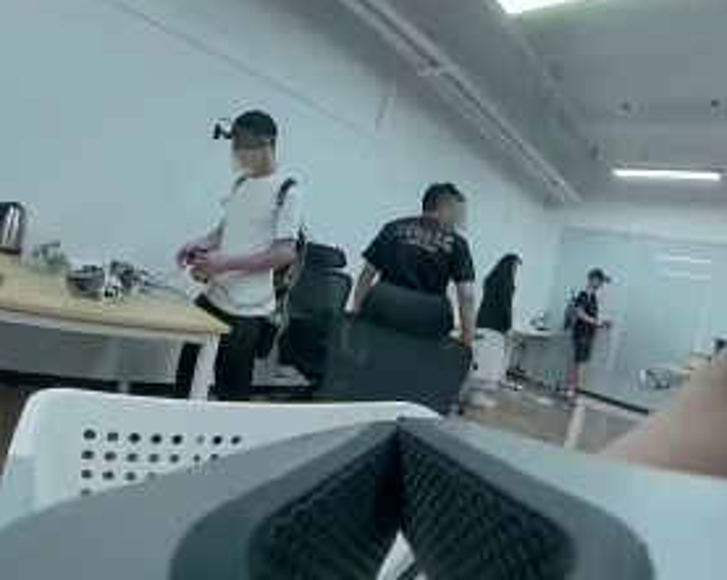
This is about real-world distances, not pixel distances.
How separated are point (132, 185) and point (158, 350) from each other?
103.3 centimetres

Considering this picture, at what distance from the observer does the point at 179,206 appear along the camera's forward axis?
2.325m

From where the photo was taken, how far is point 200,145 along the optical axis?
2305 millimetres

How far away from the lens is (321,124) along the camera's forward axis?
283.0 centimetres

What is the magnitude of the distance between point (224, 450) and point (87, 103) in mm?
2336

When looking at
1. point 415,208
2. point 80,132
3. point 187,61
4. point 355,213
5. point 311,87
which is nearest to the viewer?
point 80,132

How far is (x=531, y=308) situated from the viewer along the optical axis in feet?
18.706

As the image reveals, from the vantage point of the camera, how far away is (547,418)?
3.812m

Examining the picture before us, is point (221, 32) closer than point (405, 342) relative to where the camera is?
No

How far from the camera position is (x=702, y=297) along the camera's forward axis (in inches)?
161.24

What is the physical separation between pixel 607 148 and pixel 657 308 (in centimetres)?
241.1

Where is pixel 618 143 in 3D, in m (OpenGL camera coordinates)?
(3.680, 2.031, -4.789)

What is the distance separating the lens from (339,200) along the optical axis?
10.180ft

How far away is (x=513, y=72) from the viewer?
3.906 metres

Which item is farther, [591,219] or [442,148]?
[591,219]

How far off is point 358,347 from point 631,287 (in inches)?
194.47

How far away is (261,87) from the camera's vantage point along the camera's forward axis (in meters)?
2.450

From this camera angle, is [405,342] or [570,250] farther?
[570,250]

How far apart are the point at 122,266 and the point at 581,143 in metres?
5.729

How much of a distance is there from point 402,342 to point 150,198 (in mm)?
1754

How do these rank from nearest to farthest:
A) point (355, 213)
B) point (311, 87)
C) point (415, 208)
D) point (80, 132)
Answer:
point (80, 132)
point (311, 87)
point (355, 213)
point (415, 208)

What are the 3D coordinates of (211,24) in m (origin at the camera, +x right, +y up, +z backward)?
(-1.007, 1.646, -2.105)

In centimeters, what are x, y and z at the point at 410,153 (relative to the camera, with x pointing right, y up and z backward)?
(43.3, 126.4, -350.6)
